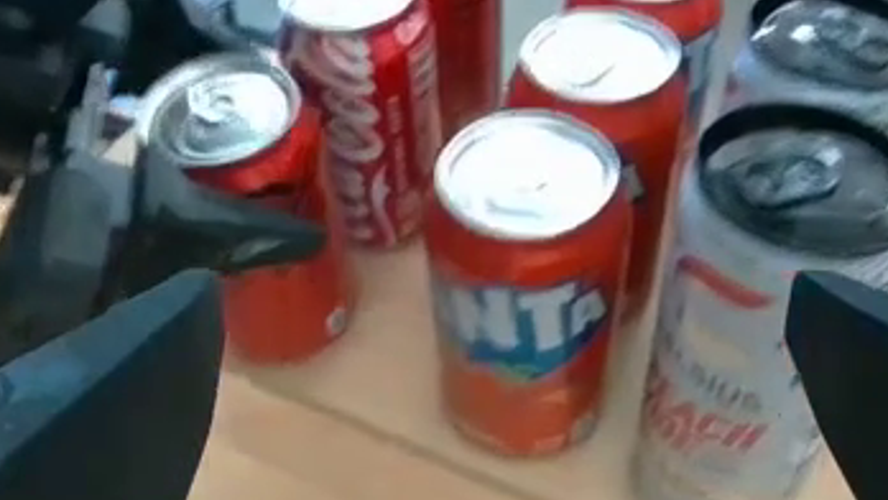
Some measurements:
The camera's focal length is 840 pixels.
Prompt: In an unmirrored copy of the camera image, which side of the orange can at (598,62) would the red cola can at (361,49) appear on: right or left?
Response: left

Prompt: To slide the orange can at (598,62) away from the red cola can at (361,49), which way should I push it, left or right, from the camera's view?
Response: right

